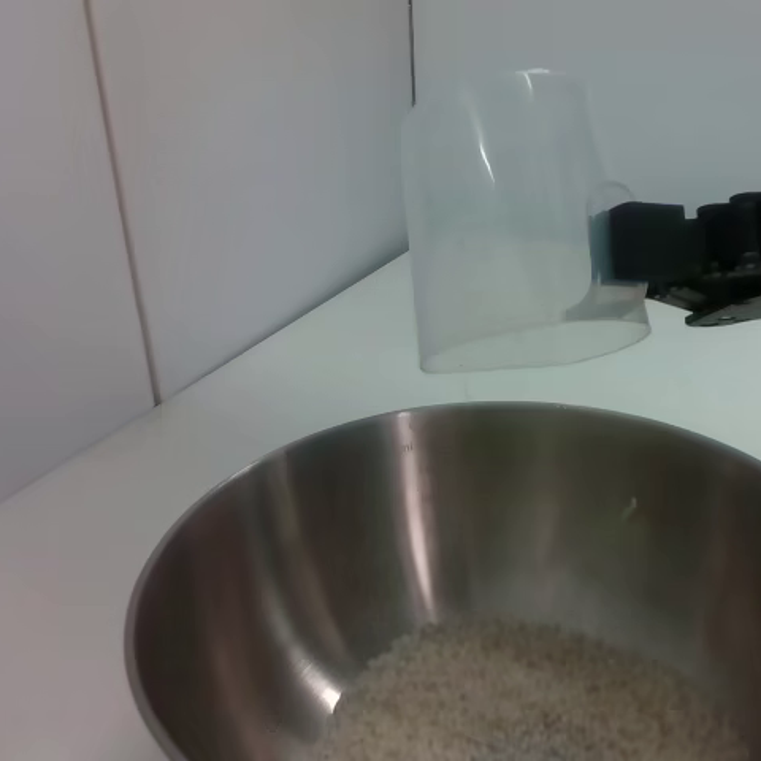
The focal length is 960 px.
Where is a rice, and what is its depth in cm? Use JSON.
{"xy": [536, 698], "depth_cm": 35.8}
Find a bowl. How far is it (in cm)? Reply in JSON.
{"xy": [433, 525], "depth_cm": 39.6}
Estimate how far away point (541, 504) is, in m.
0.399
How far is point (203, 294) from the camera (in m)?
0.625
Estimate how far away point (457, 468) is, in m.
0.399
